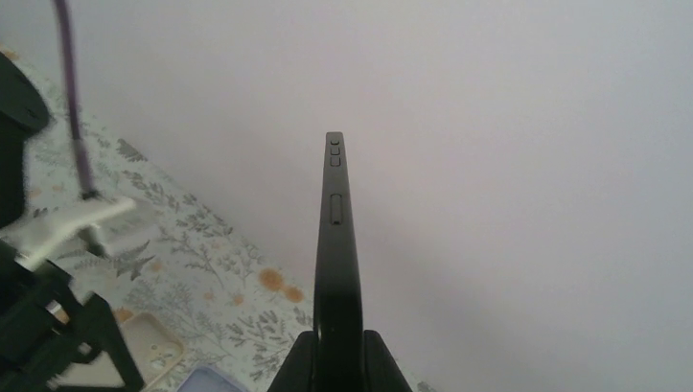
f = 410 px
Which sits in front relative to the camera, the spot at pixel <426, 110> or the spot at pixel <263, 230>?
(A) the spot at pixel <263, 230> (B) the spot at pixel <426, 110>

B

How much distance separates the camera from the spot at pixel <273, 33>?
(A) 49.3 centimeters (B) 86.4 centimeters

A

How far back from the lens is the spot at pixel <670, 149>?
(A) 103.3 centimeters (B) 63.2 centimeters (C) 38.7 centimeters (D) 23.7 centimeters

C

